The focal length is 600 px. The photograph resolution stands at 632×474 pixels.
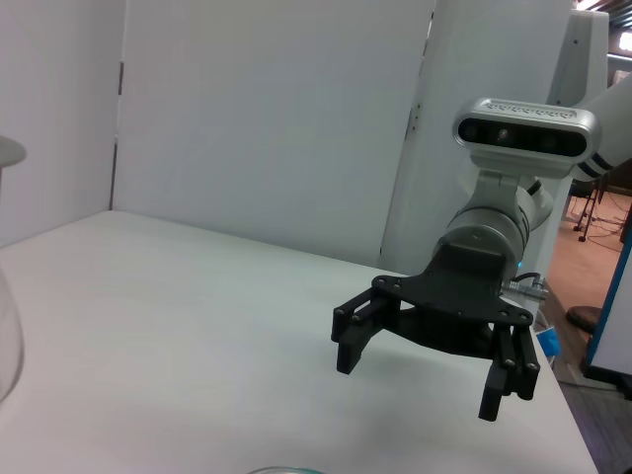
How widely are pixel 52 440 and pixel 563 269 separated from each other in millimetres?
3955

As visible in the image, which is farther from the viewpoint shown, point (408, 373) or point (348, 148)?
point (348, 148)

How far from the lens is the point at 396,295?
34.8 centimetres

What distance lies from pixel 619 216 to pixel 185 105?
5116 millimetres

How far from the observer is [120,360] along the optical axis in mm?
478

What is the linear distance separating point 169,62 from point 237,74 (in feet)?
0.31

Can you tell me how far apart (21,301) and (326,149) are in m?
0.44

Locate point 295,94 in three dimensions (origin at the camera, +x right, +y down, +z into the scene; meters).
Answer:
(-0.019, -0.199, 0.816)

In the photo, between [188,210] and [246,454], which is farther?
[188,210]

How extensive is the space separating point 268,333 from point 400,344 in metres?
0.13

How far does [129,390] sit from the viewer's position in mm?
440

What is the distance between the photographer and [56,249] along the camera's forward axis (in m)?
0.69

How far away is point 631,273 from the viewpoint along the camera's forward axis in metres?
2.27

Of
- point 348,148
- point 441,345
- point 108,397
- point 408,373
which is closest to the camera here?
point 441,345

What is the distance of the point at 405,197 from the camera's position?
851mm

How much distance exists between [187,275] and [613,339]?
7.013 ft

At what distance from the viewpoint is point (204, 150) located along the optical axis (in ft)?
2.78

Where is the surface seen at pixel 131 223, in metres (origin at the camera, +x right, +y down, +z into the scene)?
(-0.247, -0.024, 0.836)

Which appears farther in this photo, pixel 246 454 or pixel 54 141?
pixel 54 141

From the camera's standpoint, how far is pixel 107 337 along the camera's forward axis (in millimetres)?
512

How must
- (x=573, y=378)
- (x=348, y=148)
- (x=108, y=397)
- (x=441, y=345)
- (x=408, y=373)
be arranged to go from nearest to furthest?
(x=441, y=345), (x=108, y=397), (x=408, y=373), (x=348, y=148), (x=573, y=378)

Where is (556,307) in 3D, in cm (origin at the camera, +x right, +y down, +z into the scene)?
(127.5, 34.6, 313.5)

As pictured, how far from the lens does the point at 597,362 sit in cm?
236.3
